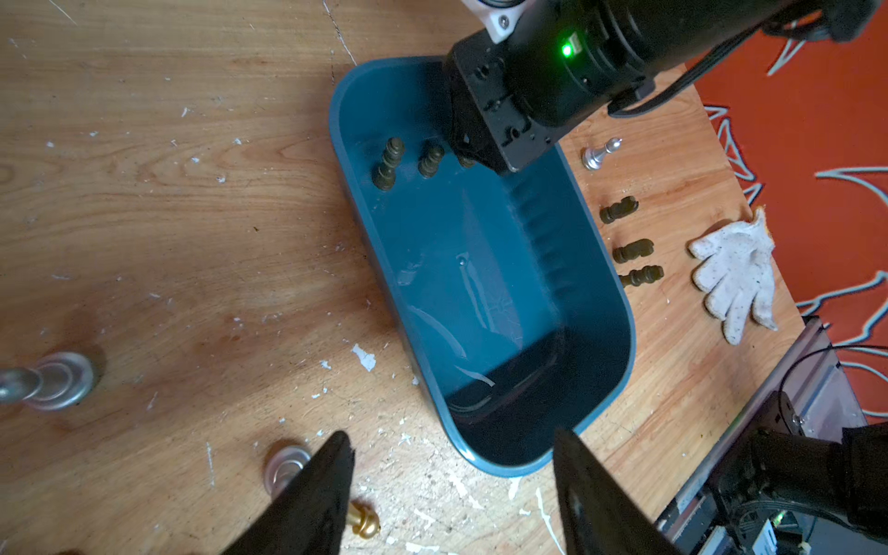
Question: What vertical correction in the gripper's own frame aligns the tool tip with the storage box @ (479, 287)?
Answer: Move 1.6 inches down.

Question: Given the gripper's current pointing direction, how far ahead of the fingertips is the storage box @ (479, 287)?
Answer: That'd be 6.3 inches.

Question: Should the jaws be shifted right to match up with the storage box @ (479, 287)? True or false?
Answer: true

